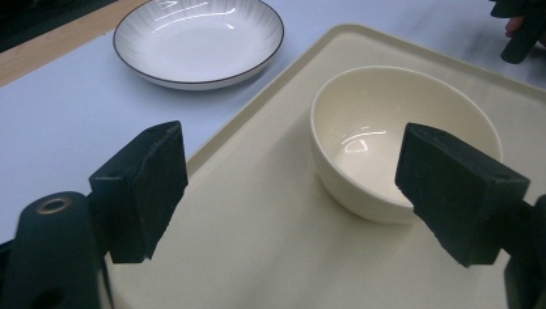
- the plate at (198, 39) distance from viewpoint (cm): 34
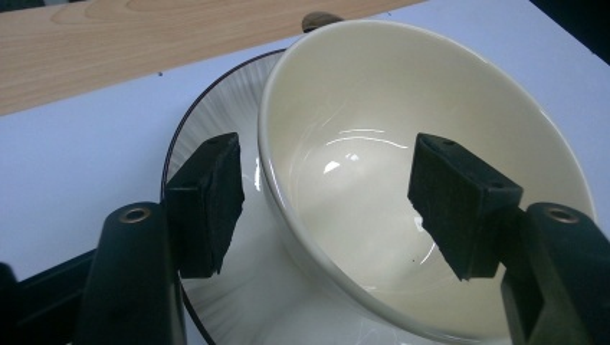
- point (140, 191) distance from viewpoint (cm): 15
